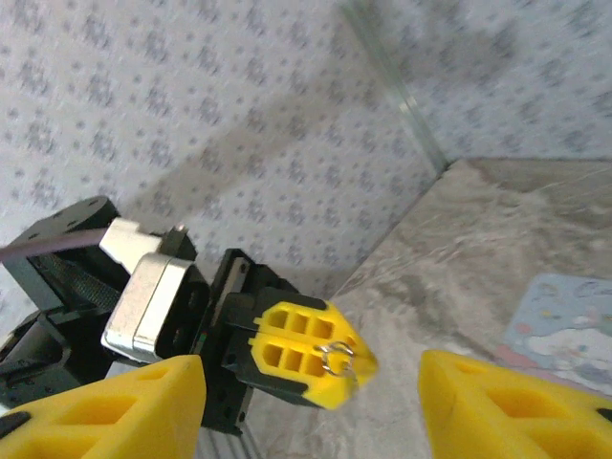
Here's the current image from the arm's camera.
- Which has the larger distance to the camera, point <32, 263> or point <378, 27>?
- Point <378, 27>.
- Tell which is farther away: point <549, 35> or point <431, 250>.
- Point <431, 250>.
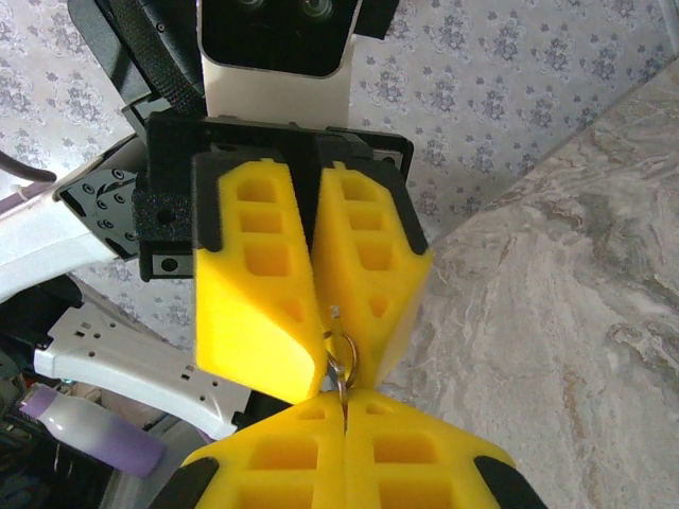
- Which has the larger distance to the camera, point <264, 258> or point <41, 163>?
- Point <41, 163>.
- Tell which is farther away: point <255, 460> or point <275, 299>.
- Point <275, 299>.
